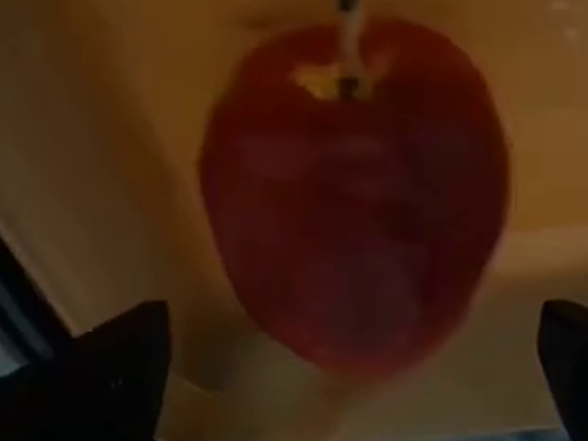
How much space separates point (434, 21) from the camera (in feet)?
0.55

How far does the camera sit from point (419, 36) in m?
0.17

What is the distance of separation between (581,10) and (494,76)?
28 millimetres

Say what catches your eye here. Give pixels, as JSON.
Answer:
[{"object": "red apple", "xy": [351, 189]}]

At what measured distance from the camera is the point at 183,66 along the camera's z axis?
18.3 cm

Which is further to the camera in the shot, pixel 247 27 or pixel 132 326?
pixel 247 27

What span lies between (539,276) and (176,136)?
4.92 inches

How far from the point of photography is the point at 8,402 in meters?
0.07

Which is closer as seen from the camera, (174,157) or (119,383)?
(119,383)

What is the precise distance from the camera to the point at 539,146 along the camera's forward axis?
0.18 metres

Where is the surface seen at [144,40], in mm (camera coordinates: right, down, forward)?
(-44, -53, 179)

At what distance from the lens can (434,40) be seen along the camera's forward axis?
0.549 feet

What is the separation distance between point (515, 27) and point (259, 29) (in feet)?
0.23

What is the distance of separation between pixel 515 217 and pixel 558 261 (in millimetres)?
19

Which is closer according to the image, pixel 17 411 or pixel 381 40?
pixel 17 411

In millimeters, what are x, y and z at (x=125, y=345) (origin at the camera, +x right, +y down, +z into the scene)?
(-24, 18, 87)

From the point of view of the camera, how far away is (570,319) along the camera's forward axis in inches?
3.74

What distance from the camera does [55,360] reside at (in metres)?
0.08
